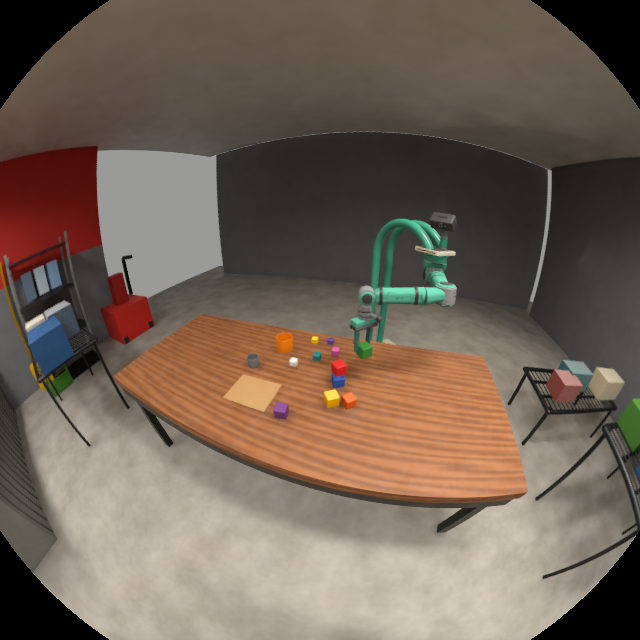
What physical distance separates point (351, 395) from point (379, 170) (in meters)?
4.625

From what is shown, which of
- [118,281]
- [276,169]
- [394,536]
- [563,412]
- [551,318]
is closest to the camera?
[394,536]

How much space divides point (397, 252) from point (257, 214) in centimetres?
344.1

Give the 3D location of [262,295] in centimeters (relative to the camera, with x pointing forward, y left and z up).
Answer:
(450.6, 115.1, 49.0)

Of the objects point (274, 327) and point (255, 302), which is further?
point (255, 302)

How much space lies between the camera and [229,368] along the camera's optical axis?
4.090 feet

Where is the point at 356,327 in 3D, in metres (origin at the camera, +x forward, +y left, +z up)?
(1.008, -0.161, -0.033)

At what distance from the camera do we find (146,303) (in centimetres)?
310.6

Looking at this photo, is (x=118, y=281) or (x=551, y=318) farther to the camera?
(x=551, y=318)

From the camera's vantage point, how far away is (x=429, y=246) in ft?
4.026

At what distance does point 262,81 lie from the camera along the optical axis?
163.1 cm

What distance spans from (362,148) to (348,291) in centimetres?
311.1

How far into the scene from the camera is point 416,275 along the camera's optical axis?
4684 mm

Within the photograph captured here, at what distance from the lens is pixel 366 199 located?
4304mm

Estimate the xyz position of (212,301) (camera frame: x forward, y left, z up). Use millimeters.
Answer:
(4269, 2150, 370)

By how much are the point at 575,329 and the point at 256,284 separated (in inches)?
259.29

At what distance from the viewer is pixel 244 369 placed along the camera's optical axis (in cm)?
124.5

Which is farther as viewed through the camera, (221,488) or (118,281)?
(118,281)

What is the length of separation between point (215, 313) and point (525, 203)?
6727mm

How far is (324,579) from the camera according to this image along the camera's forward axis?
0.688m

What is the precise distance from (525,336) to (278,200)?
5.872 m

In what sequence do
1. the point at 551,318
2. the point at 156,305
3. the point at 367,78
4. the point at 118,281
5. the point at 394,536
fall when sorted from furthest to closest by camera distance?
the point at 156,305 > the point at 551,318 > the point at 118,281 > the point at 367,78 > the point at 394,536

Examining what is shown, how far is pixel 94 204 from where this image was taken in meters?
2.123
